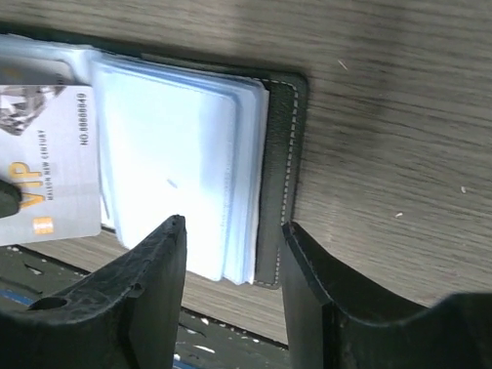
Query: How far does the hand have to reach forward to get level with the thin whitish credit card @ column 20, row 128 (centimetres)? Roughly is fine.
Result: 4
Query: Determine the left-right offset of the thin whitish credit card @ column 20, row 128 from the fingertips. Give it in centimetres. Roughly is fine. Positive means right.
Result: -8
